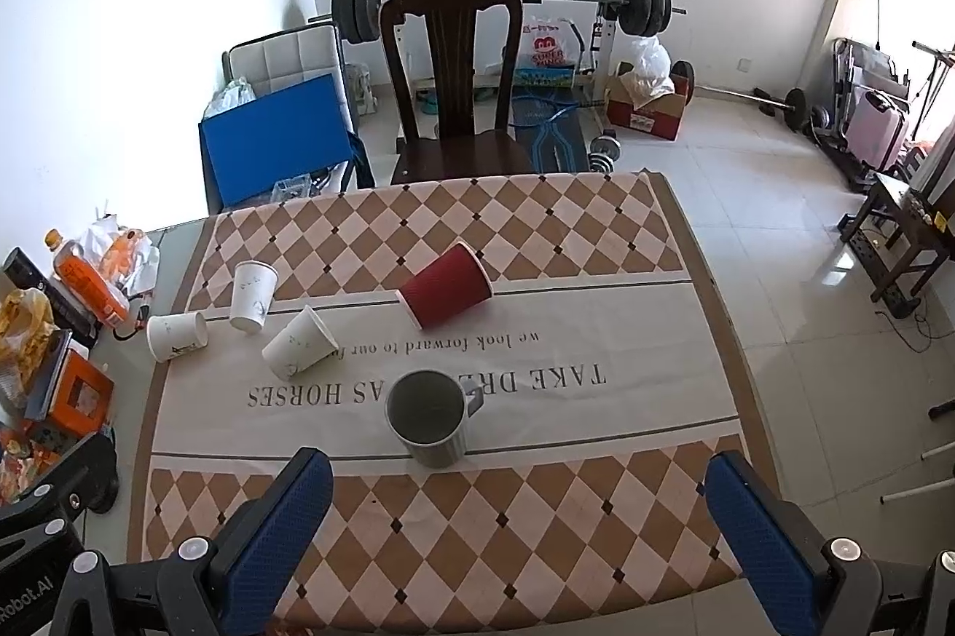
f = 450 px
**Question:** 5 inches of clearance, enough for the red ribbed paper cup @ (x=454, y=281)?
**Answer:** yes

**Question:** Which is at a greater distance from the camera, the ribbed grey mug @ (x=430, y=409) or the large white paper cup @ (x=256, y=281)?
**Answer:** large white paper cup

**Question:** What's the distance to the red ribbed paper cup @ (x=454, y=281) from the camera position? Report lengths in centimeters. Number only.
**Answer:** 56.8

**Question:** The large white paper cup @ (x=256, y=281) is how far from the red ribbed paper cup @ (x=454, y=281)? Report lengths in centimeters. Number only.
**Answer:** 30.7

